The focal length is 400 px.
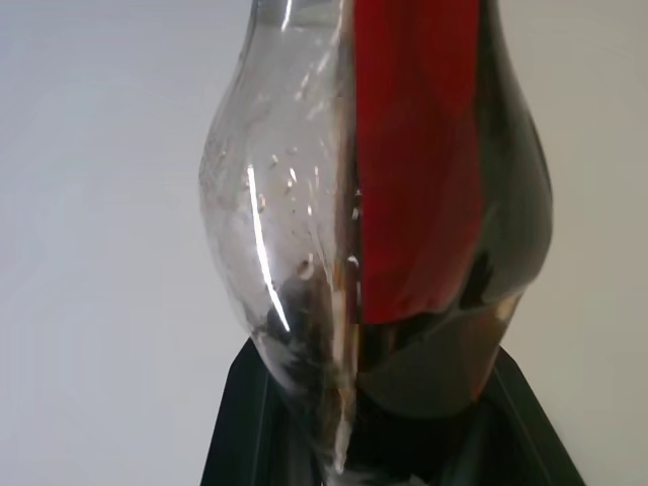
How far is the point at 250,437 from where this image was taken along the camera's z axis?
6.0 centimetres

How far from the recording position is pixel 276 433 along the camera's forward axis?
61mm

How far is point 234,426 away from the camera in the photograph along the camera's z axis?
0.061 metres

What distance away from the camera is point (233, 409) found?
6.3 cm
